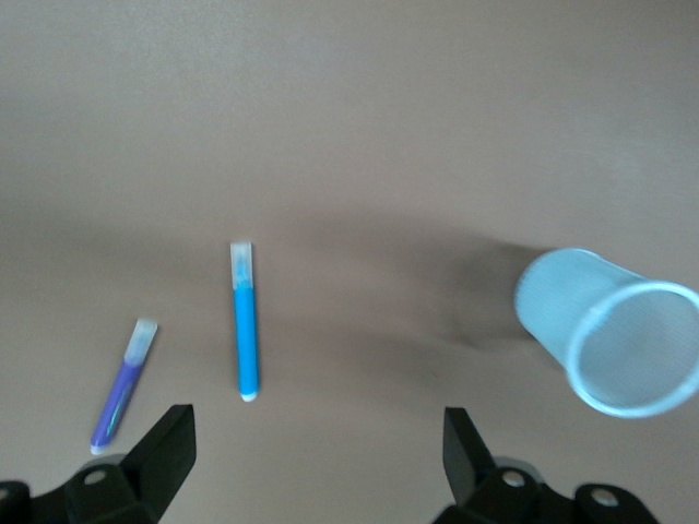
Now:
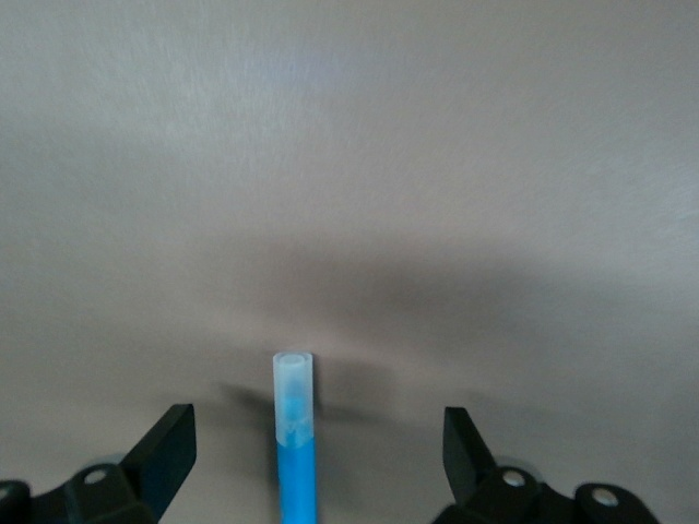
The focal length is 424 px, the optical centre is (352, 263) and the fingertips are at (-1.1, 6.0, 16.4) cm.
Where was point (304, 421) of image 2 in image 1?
[247, 277]
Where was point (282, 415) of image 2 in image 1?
[235, 273]
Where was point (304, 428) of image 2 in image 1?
[246, 281]
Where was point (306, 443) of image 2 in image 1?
[248, 289]
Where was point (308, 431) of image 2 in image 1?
[249, 283]
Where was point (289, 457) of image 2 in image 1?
[239, 296]
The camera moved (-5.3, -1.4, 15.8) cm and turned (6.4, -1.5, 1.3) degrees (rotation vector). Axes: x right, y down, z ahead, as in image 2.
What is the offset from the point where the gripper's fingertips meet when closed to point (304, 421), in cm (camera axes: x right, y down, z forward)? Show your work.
Same point in image 1: (247, 277)
Lens distortion: small
With the camera's turn undone = (247, 277) rotated by (-6.4, 1.5, -1.3) degrees = (259, 327)
Parallax in y = 327 - 421 = -94 px
Pixels from centre = 327 - 263 = 64 px
Depth = (focal length * move down - pixels from centre * move ahead) / parallax = (424 * (-1.4) - 64 * 15.8) / (-94) = (-593.6 - 1011.2) / (-94) = -1604.8 / (-94) = 17.1 cm
Right of the camera = (x - centre x) * depth / focal length = (304 - 352) * 17.1 / 424 = -1.9 cm
Down from the camera = (y - centre y) * depth / focal length = (421 - 263) * 17.1 / 424 = 6.4 cm
Offset = (right, down, depth) - fingertips = (-1.9, 6.4, 17.1) - (-1.1, 6.0, 16.4) = (-0.8, 0.4, 0.7) cm
Would the fingertips close on that exact spot? maybe
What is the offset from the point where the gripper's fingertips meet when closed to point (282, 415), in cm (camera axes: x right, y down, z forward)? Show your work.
Same point in image 1: (235, 273)
Lens distortion: small
With the camera's turn undone = (235, 273) rotated by (-6.4, 1.5, -1.3) degrees = (247, 323)
Parallax in y = 323 - 415 = -92 px
Pixels from centre = 323 - 263 = 60 px
Depth = (focal length * move down - pixels from centre * move ahead) / parallax = (424 * (-1.4) - 60 * 15.8) / (-92) = (-593.6 - 948) / (-92) = -1541.6 / (-92) = 16.8 cm
Right of the camera = (x - centre x) * depth / focal length = (282 - 352) * 16.8 / 424 = -2.8 cm
Down from the camera = (y - centre y) * depth / focal length = (415 - 263) * 16.8 / 424 = 6.0 cm
Offset = (right, down, depth) - fingertips = (-2.8, 6.0, 16.8) - (-1.1, 6.0, 16.4) = (-1.7, 0.0, 0.4) cm
Would the fingertips close on that exact spot? yes
